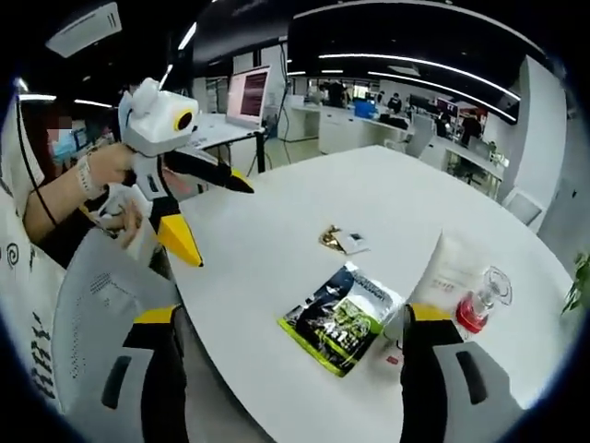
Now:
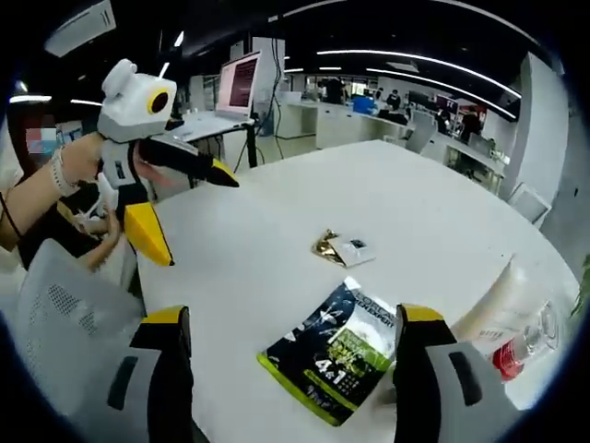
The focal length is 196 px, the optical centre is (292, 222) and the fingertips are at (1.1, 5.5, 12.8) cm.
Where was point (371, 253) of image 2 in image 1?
[367, 244]
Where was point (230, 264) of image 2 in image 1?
[251, 254]
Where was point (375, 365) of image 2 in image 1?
[370, 328]
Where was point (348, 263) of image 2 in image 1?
[347, 251]
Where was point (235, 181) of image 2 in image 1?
[250, 188]
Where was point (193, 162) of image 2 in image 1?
[213, 171]
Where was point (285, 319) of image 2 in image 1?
[296, 293]
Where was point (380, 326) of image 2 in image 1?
[373, 299]
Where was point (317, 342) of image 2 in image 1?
[324, 310]
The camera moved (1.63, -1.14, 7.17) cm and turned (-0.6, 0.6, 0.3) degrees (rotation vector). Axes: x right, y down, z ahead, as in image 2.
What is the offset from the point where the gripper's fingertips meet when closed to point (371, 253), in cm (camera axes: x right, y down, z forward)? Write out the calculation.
Same point in image 1: (367, 244)
Lens distortion: small
Without the rotation = (367, 244) rotated by (0.6, -0.6, -0.3) degrees = (365, 241)
Disparity in y = 241 - 253 = -12 px
Pixels from centre = 241 - 222 = 19 px
Depth = (focal length · move down - pixels from centre · move ahead) / disparity = (196 · (-1.14) - 19 · 7.17) / (-12) = (-223.44 - 136.23) / (-12) = -359.67 / (-12) = 30.0 cm
Right of the camera ≈ 13.0 cm
Down from the camera ≈ 5.1 cm
From the fingertips = (right, down, depth) - fingertips = (13.0, 5.1, 30.0) - (1.1, 5.5, 12.8) = (11.9, -0.4, 17.2) cm
Would closing now pinch that exact spot? no
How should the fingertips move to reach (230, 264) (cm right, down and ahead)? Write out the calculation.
Same point in image 1: (251, 254)
Lens distortion: too large to triangulate
Depth by eye ≈ 27.6 cm
Right of the camera ≈ -9.2 cm
Down from the camera ≈ 6.3 cm
From the fingertips = (right, down, depth) - fingertips = (-9.2, 6.3, 27.6) - (1.1, 5.5, 12.8) = (-10.3, 0.8, 14.8) cm
Would closing now pinch that exact spot? no
